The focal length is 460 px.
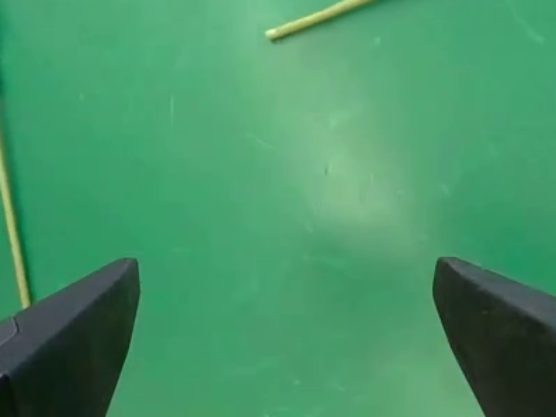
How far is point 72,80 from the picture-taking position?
252mm

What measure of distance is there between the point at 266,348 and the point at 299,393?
2.4 cm

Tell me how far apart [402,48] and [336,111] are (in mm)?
37

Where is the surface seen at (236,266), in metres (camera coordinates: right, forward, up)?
(-0.020, 0.216, -0.027)

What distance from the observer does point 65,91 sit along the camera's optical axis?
0.25 m

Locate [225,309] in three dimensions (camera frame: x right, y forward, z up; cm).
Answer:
(-2.6, 21.8, -4.8)

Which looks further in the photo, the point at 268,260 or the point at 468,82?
the point at 268,260

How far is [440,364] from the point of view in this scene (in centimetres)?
18.5

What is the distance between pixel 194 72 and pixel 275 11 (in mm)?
49

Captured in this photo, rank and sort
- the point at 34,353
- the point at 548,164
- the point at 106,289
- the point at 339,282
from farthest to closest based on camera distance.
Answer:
1. the point at 339,282
2. the point at 548,164
3. the point at 106,289
4. the point at 34,353

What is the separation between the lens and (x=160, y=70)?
231mm

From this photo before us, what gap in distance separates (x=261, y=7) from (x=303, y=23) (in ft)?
0.08

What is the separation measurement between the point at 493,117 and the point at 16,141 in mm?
258

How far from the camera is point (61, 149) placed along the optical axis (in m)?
0.26

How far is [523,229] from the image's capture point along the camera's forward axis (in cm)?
17.5

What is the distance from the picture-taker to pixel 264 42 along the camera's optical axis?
212mm

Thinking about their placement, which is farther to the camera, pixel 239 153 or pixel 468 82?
pixel 239 153

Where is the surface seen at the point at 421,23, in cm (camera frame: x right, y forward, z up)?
(5.9, 18.8, 7.6)

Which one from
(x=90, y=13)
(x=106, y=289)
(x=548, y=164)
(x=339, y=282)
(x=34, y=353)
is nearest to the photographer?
(x=34, y=353)

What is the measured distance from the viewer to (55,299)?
78mm

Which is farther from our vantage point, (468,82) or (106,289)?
(468,82)

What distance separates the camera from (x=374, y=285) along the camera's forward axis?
194mm

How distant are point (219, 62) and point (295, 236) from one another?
92 millimetres
